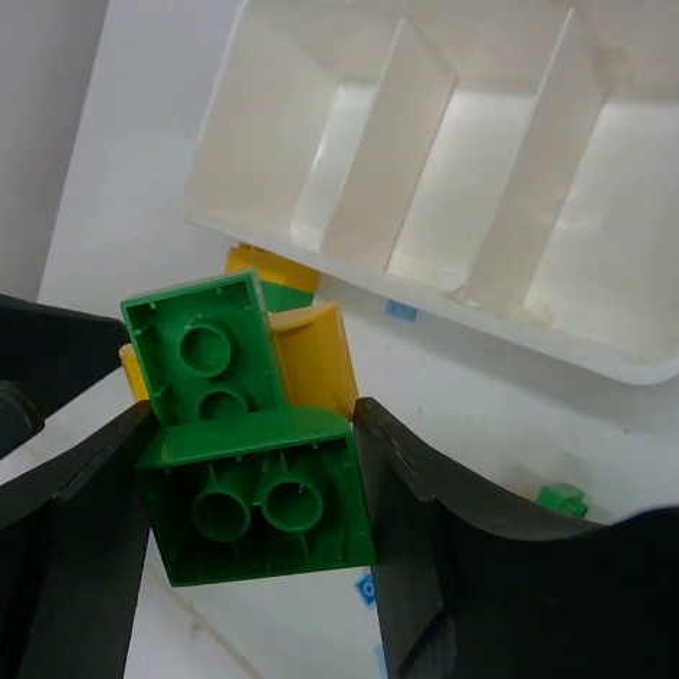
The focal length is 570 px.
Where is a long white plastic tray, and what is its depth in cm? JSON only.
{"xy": [511, 232], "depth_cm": 25.0}
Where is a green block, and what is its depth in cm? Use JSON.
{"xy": [255, 495], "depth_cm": 11.9}
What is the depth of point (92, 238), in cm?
63.1
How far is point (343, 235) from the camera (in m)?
0.31
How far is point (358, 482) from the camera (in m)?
0.12
